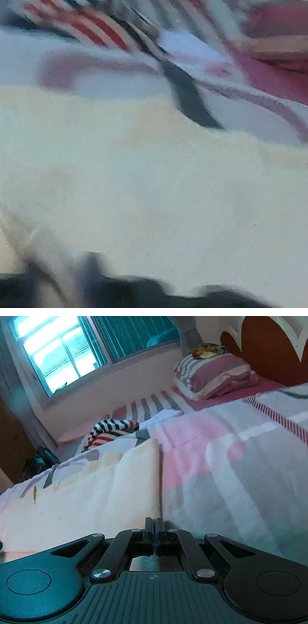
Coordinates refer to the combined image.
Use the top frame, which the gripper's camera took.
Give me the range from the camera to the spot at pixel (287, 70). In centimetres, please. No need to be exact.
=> 128 centimetres, roughly.
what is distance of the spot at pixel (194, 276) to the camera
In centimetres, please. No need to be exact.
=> Looks like 18 centimetres.
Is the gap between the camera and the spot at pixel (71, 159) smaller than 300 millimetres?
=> Yes
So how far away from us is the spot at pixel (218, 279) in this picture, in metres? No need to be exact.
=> Estimated at 0.18 metres.
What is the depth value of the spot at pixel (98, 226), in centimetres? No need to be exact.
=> The depth is 18 centimetres.
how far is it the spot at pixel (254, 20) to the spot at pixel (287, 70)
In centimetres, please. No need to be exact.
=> The distance is about 20 centimetres.
